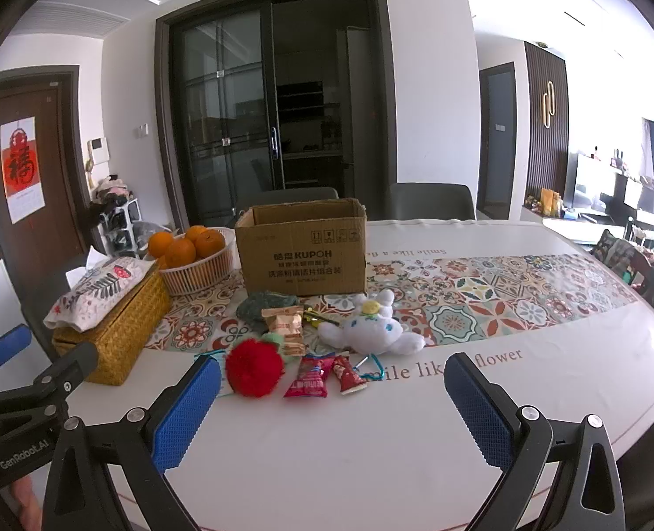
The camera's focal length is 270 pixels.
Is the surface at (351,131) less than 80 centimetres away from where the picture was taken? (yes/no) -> no
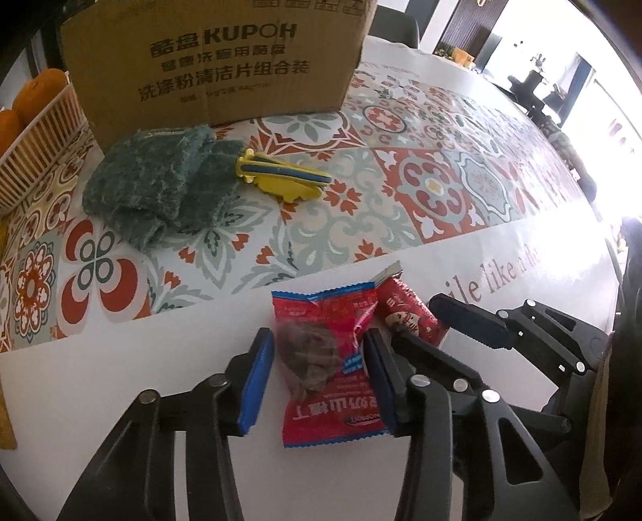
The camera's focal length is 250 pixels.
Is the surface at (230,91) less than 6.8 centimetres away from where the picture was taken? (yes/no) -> no
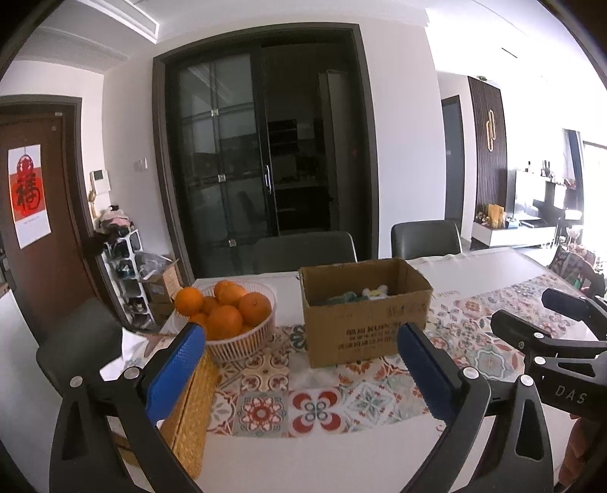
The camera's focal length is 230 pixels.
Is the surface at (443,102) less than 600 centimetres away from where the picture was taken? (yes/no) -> yes
